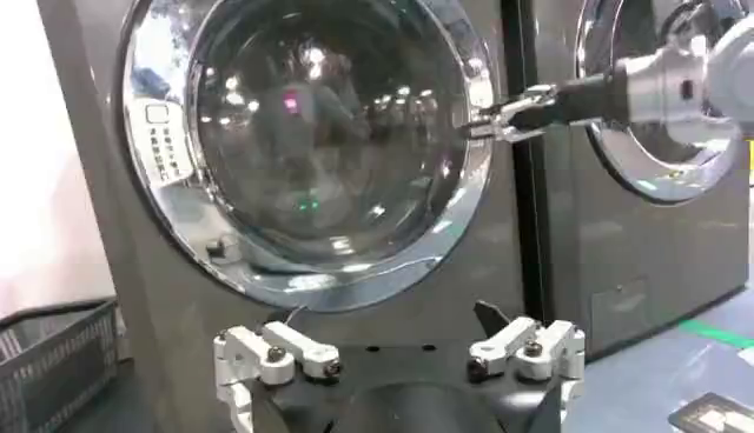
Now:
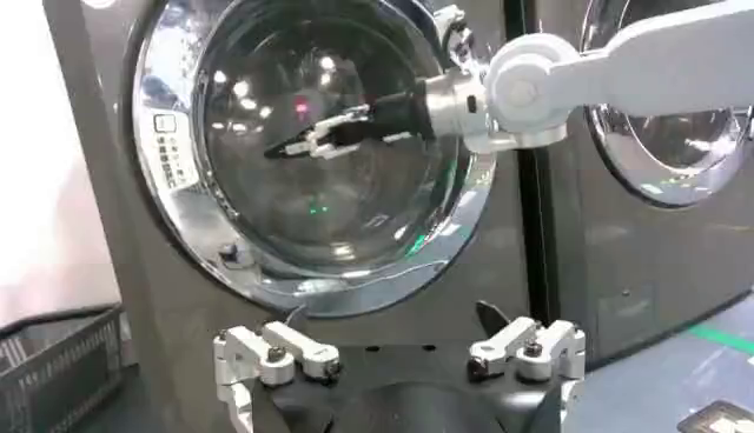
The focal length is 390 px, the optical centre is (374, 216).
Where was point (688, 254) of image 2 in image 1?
[681, 250]
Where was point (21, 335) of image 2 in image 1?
[17, 328]
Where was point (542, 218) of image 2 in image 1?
[537, 213]
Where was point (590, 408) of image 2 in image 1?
[586, 404]
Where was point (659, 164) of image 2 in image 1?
[653, 160]
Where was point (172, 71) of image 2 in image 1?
[164, 60]
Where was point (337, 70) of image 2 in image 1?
[328, 63]
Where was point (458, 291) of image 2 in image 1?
[453, 286]
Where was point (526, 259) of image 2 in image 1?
[520, 254]
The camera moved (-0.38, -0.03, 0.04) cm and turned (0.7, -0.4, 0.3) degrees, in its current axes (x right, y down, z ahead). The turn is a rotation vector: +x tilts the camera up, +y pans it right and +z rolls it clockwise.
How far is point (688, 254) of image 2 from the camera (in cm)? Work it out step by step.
In image 1: (681, 250)
Lens distortion: small
Without the rotation = (681, 250) rotated by (-0.7, 0.4, -0.3) degrees = (686, 253)
Shift in x = 686 - 688 = -2 px, too small to triangulate
Estimated depth ≈ 85.9 cm
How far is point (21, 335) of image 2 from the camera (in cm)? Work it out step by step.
In image 1: (17, 328)
Lens distortion: small
Without the rotation = (17, 328) rotated by (-0.7, 0.4, -0.3) degrees = (21, 334)
Shift in y = 334 - 335 = -1 px, too small to triangulate
Estimated depth ≈ 107.1 cm
